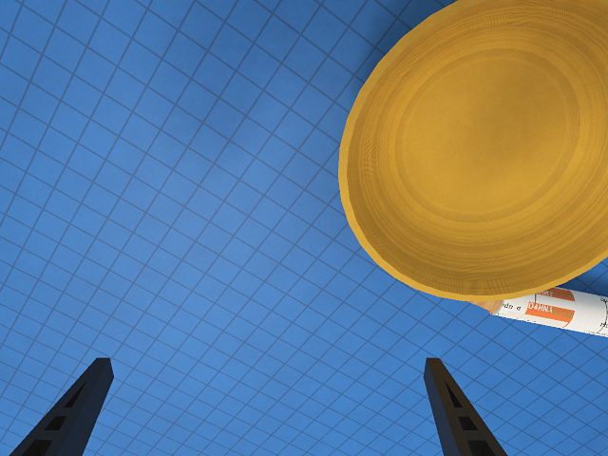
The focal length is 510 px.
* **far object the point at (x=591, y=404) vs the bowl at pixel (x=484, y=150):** The point at (x=591, y=404).
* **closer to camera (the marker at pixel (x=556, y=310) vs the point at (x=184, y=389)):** The marker at pixel (x=556, y=310).
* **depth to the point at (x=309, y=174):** 21.0 cm.
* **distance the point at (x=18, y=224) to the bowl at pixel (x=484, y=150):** 19.9 cm.
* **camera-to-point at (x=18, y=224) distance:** 22.4 cm.
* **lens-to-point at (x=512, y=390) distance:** 26.9 cm.
